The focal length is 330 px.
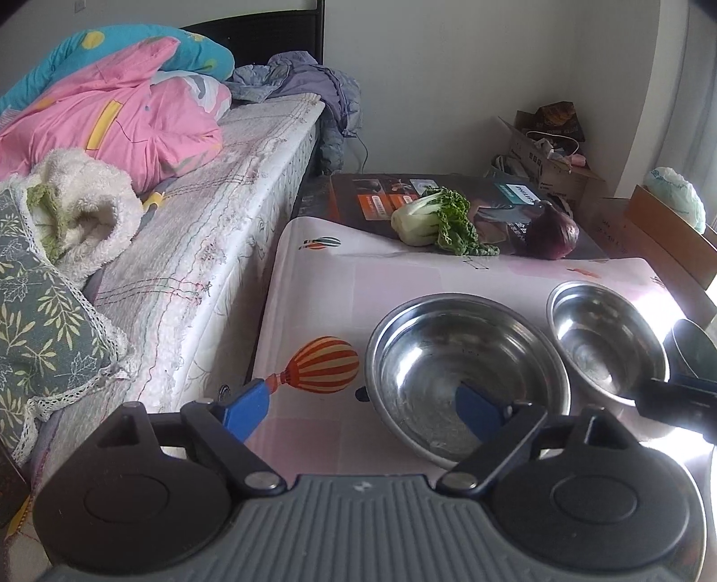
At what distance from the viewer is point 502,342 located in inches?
11.05

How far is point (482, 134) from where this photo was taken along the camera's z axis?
155.1 cm

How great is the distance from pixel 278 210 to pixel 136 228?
0.394 m

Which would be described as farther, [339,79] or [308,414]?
[339,79]

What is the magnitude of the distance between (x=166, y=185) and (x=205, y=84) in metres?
0.391

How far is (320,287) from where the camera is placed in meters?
0.377

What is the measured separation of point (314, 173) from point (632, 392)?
1537mm

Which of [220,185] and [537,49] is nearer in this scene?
[220,185]

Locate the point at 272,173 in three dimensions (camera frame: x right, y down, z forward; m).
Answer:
(-0.163, -0.241, 0.562)

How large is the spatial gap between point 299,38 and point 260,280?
134.9 cm

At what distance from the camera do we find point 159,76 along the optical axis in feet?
1.927

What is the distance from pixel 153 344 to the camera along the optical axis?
0.240 meters

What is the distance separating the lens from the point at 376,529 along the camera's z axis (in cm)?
4.7

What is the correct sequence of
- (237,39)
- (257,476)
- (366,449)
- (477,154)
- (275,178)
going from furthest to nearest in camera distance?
(477,154)
(237,39)
(275,178)
(366,449)
(257,476)

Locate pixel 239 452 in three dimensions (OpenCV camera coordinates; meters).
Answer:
(-0.029, 0.034, 0.069)

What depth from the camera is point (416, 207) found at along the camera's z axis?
19.25 inches

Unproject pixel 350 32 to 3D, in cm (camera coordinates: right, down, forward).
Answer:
(-5.5, -130.2, 119.9)

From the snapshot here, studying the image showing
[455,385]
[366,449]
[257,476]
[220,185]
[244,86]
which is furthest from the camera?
[244,86]

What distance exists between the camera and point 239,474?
0.060m

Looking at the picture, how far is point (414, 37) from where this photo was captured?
3.982ft

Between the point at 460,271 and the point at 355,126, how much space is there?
3.676 feet

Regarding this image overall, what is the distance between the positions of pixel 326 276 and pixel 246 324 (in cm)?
19.1
